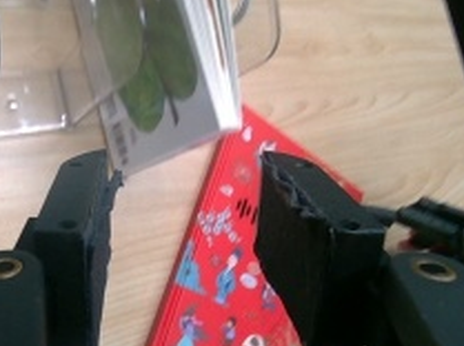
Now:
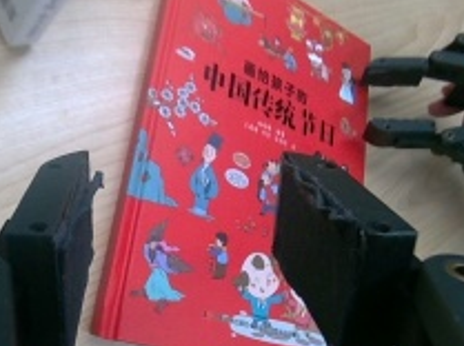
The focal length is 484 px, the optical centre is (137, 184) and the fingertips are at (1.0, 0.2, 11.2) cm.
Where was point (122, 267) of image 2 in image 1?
[164, 329]
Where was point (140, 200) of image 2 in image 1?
[182, 287]
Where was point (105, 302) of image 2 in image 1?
out of view
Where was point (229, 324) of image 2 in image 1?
out of view
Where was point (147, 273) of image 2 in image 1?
[180, 337]
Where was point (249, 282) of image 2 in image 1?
out of view
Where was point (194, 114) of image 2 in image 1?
[226, 232]
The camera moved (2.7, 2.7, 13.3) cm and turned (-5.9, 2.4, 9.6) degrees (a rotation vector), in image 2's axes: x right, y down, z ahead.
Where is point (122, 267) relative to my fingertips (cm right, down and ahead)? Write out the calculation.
In image 1: (164, 329)
Lens distortion: small
With the camera's turn undone = (164, 329) rotated by (5.9, -2.4, -9.6) degrees = (162, 271)
Shift in x = 162 - 122 = 40 px
Pixels from centre = 162 - 137 = 25 px
Depth = (focal length * move right - pixels from centre * move ahead) / shift = (484 * 2.7 - 25 * 13.3) / 40 = (1306.8 - 332.5) / 40 = 974.3 / 40 = 24.4 cm
Right of the camera = (x - centre x) * depth / focal length = (122 - 137) * 24.4 / 484 = -0.8 cm
Down from the camera = (y - centre y) * depth / focal length = (267 - 184) * 24.4 / 484 = 4.2 cm
From the fingertips = (right, down, depth) - fingertips = (-0.8, 4.2, 24.4) - (1.0, 0.2, 11.2) = (-1.8, 4.0, 13.2) cm
Would the fingertips close on that exact spot? no
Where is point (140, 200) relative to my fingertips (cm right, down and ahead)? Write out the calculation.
In image 1: (182, 287)
Lens distortion: small
With the camera's turn undone = (182, 287) rotated by (5.9, -2.4, -9.6) degrees = (173, 229)
Shift in x = 173 - 140 = 33 px
Pixels from centre = 173 - 137 = 36 px
Depth = (focal length * move right - pixels from centre * move ahead) / shift = (484 * 2.7 - 36 * 13.3) / 33 = (1306.8 - 478.8) / 33 = 828 / 33 = 25.1 cm
Right of the camera = (x - centre x) * depth / focal length = (140 - 137) * 25.1 / 484 = 0.2 cm
Down from the camera = (y - centre y) * depth / focal length = (200 - 184) * 25.1 / 484 = 0.8 cm
From the fingertips = (right, down, depth) - fingertips = (0.2, 0.8, 25.1) - (1.0, 0.2, 11.2) = (-0.8, 0.6, 13.9) cm
Would the fingertips close on that exact spot? no
